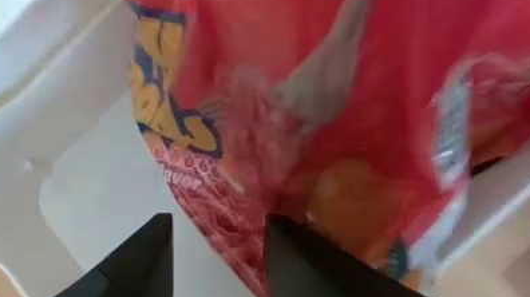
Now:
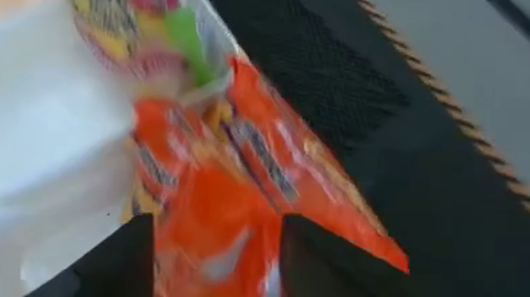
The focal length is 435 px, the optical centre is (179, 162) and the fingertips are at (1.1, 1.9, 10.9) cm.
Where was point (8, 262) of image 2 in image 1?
[16, 195]
